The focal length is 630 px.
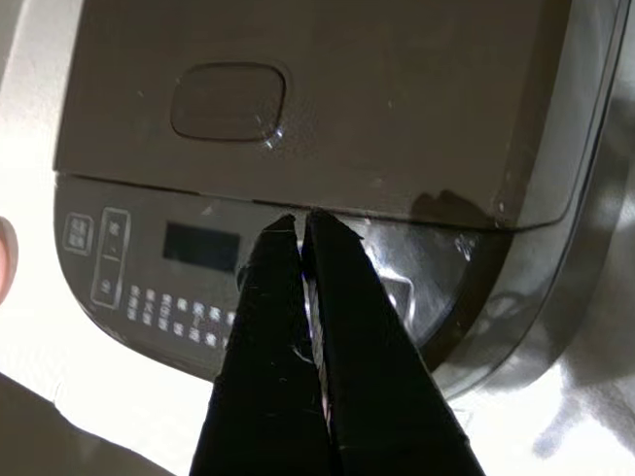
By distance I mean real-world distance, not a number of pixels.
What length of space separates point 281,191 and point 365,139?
3.8cm

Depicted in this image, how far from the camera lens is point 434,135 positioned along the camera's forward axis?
8.22 inches

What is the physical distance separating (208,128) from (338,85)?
6.1 centimetres

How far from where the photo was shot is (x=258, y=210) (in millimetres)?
241

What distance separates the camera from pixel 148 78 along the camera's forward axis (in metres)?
0.283

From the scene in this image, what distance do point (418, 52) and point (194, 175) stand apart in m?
0.103

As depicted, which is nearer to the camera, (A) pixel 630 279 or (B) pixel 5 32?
(A) pixel 630 279

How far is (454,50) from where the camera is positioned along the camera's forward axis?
8.24 inches

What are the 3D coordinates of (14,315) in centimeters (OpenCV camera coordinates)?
(-33.2, 8.4, 65.2)

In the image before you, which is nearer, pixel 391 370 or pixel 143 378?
pixel 391 370

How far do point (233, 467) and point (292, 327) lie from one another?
0.029m

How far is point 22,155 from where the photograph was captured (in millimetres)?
693

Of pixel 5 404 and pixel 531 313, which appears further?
pixel 5 404

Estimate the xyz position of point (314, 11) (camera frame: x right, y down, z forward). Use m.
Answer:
(-0.002, -0.085, 0.239)

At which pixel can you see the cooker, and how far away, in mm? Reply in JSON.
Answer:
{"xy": [314, 104], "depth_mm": 234}

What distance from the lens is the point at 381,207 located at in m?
0.215

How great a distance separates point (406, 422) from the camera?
79 millimetres

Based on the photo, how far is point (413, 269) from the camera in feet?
0.679
